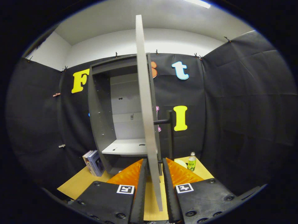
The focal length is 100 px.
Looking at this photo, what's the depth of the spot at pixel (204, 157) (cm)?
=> around 111.4 centimetres
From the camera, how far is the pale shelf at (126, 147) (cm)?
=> around 64.8 centimetres
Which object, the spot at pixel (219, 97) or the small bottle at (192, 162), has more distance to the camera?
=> the spot at pixel (219, 97)
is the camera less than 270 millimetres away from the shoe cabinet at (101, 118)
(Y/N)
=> N
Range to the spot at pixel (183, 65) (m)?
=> around 1.101 metres
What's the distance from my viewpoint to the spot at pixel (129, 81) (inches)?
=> around 32.3 inches
